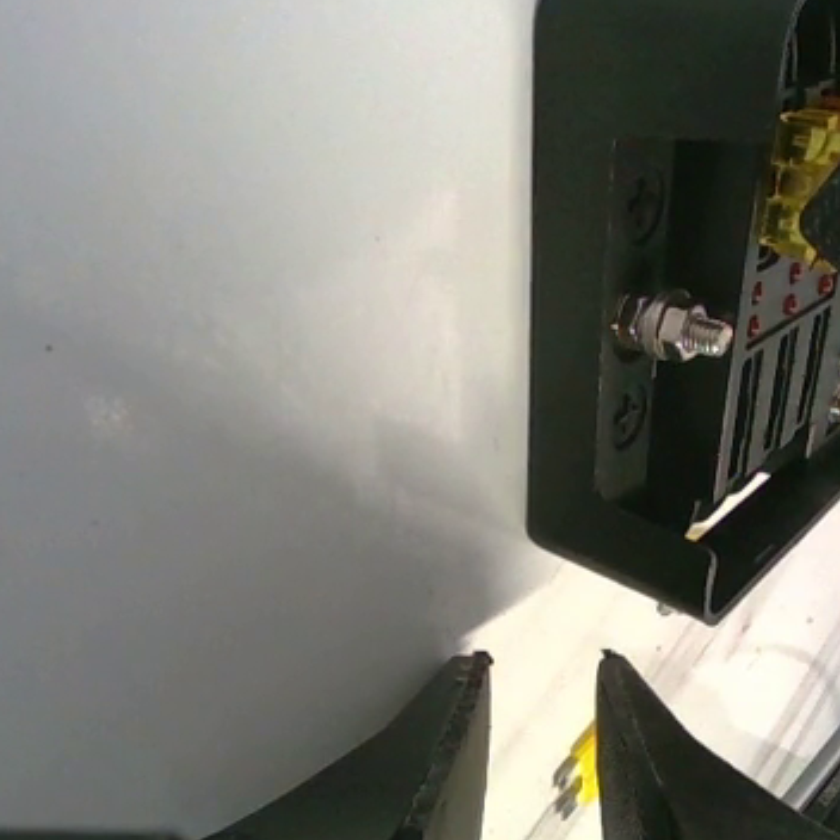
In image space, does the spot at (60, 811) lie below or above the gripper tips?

below

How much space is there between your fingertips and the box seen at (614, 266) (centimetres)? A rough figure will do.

roughly 6 centimetres

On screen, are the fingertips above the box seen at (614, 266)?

no

